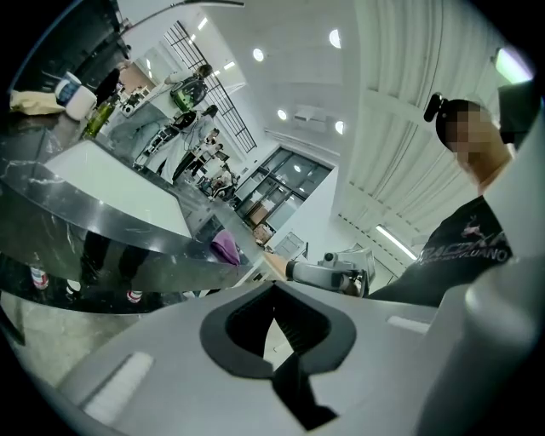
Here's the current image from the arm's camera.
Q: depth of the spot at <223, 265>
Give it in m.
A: 0.38 metres
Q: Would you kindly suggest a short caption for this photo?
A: Gripper's-eye view of a busy indoor workspace
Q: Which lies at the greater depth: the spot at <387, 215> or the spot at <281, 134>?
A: The spot at <281, 134>
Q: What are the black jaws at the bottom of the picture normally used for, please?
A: Gripping and holding objects
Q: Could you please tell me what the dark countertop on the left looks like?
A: Glossy black with pale, marble-like veins
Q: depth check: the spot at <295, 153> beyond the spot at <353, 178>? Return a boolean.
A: True
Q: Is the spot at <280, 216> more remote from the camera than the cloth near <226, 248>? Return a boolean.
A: True
